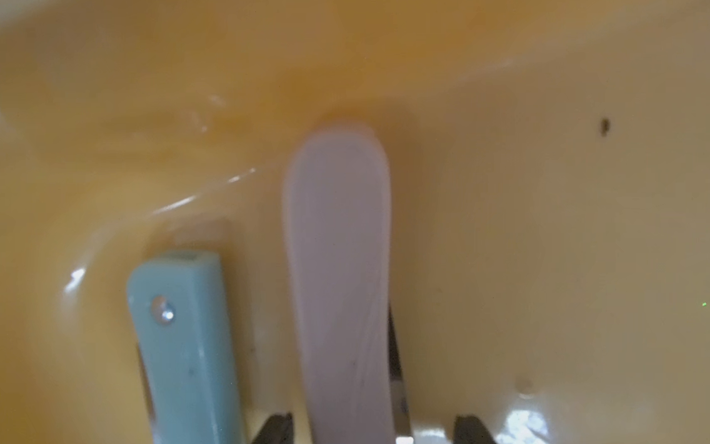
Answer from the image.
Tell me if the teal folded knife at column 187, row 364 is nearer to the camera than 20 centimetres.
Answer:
yes
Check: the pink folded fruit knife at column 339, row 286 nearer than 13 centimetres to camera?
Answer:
yes
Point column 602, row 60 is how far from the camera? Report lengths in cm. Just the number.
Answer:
7.9
